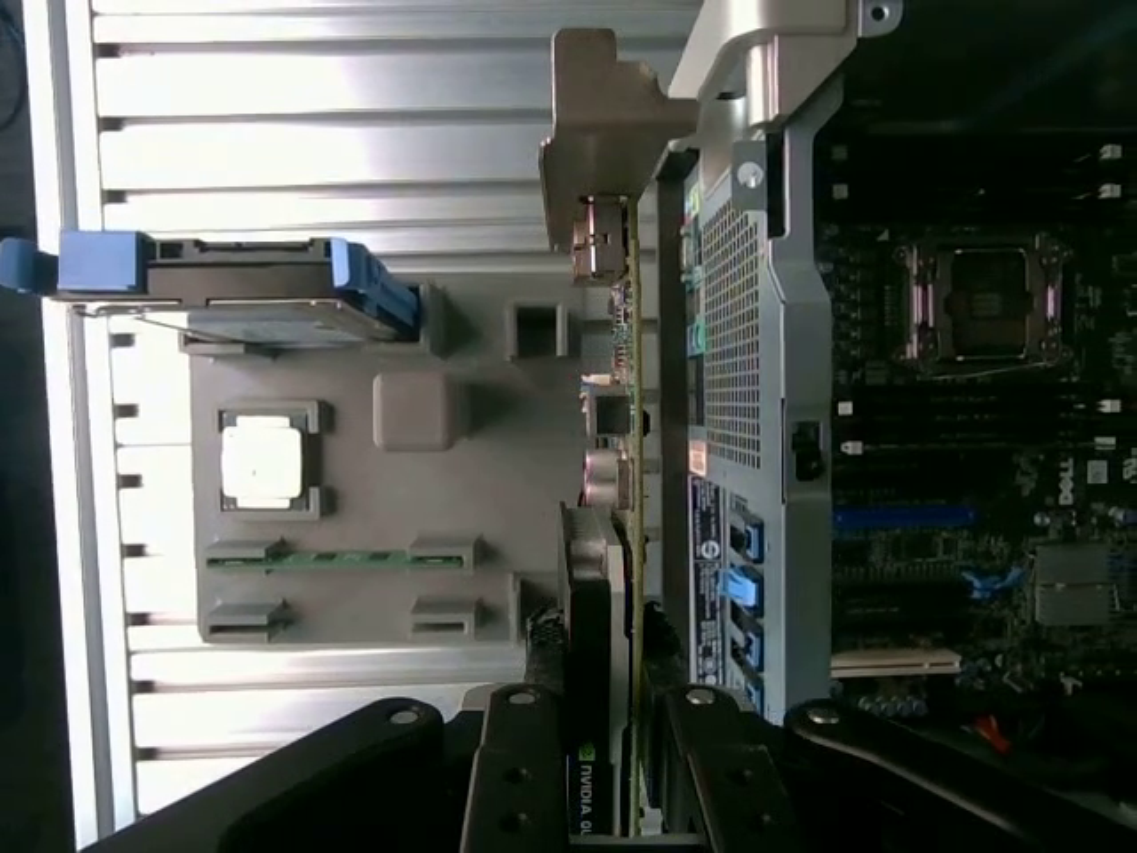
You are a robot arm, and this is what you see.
* **the square metal CPU socket at column 985, row 292 span across:** 8.6 cm
